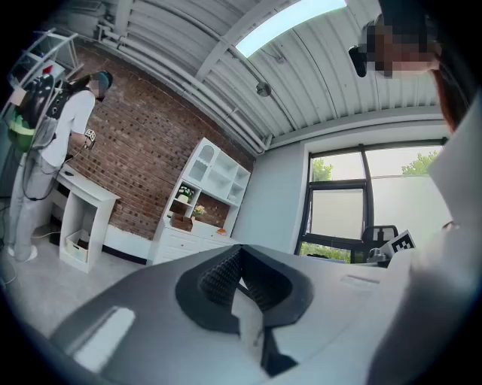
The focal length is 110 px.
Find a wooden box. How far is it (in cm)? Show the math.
Pixel: (181, 222)
Opposite edges: (171, 219), (192, 225)
Size in the image = √((192 − 171)² + (225 − 219)²) = 22 px
Real size ≈ 19.6 cm
Depth = focal length × real size ÷ size in the image = 110 × 19.6 ÷ 22 = 98.0 cm
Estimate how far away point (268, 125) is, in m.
2.108
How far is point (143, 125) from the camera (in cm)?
115.9
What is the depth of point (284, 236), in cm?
146.4
